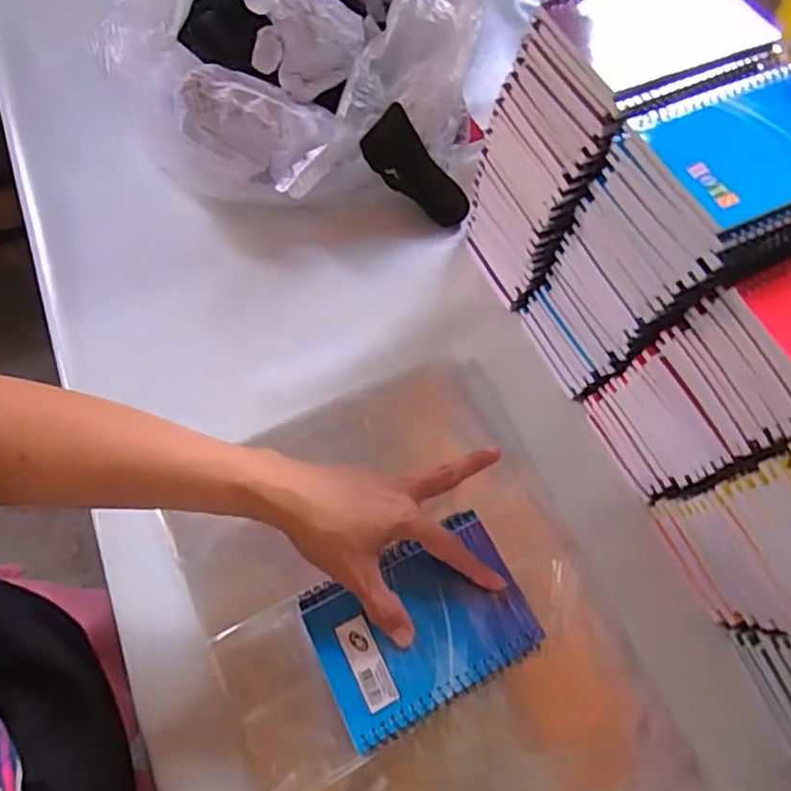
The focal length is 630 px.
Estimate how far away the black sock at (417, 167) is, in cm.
58.8
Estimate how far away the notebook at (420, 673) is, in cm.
39.2
